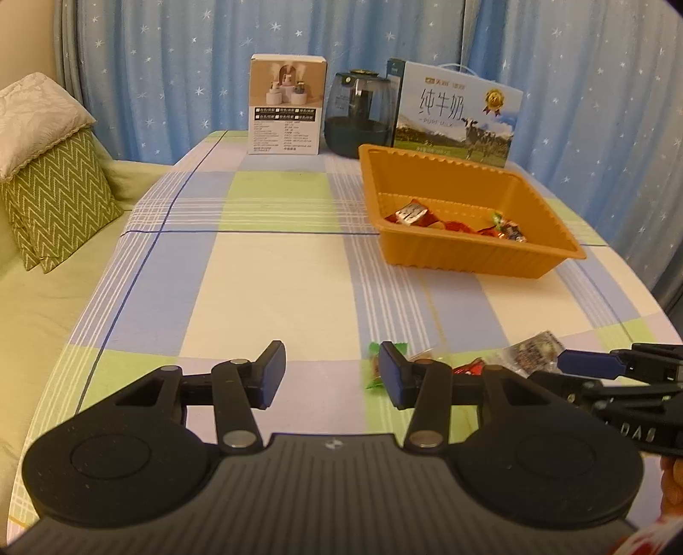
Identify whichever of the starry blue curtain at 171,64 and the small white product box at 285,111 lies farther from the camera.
the starry blue curtain
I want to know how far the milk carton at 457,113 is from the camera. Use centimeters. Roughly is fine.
roughly 54 centimeters
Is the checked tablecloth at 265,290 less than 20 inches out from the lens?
yes
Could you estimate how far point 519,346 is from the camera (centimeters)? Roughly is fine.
roughly 24 centimeters
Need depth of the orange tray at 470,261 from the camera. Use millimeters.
roughly 322 millimeters
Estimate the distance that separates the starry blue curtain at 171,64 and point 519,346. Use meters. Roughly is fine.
roughly 1.20 meters
